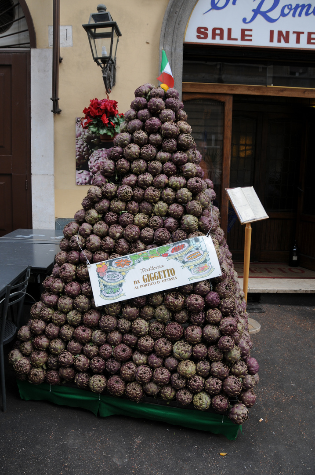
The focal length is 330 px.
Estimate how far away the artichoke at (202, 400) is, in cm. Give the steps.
Endpoints: (202, 391), (202, 410)
True size ≈ 13.1 cm
Size in the image = 410 − 391 = 19 px
Distance = focal length × true size ÷ size in the image = 330 × 13.1 ÷ 19 = 227.5 cm
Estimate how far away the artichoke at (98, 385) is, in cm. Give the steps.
Endpoints: (97, 374), (97, 393)
True size ≈ 13.6 cm
Size in the image = 393 − 374 = 19 px
Distance = focal length × true size ÷ size in the image = 330 × 13.6 ÷ 19 = 236.2 cm
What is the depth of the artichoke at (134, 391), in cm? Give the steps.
Endpoints: (134, 381), (134, 401)
True size ≈ 13.7 cm
Size in the image = 401 − 381 = 20 px
Distance = focal length × true size ÷ size in the image = 330 × 13.7 ÷ 20 = 226.1 cm
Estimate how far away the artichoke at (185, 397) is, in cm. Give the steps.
Endpoints: (184, 388), (184, 405)
True size ≈ 12.0 cm
Size in the image = 405 − 388 = 17 px
Distance = focal length × true size ÷ size in the image = 330 × 12.0 ÷ 17 = 232.9 cm
